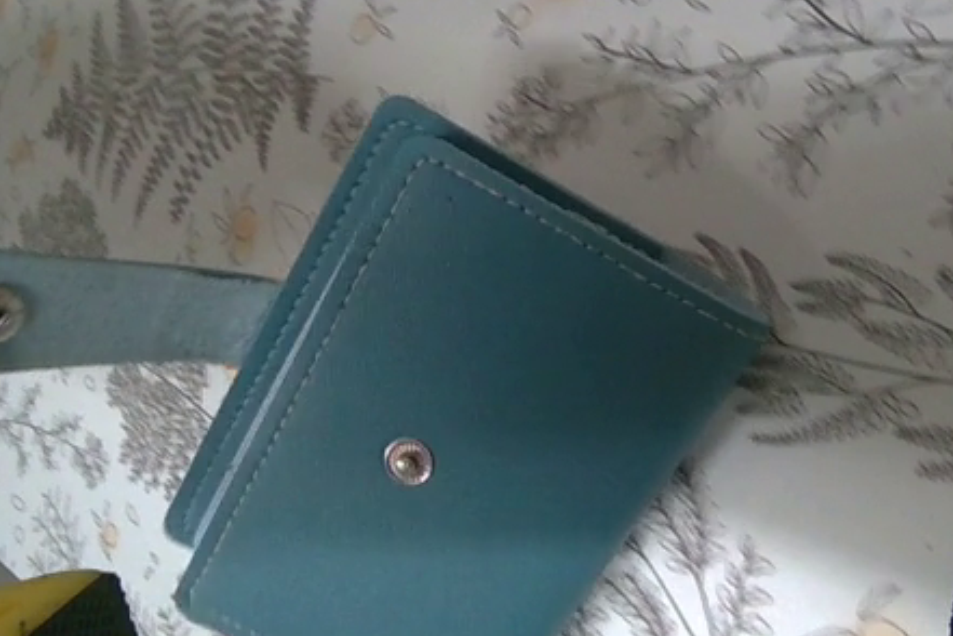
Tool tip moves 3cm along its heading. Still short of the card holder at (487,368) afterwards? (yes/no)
Yes.

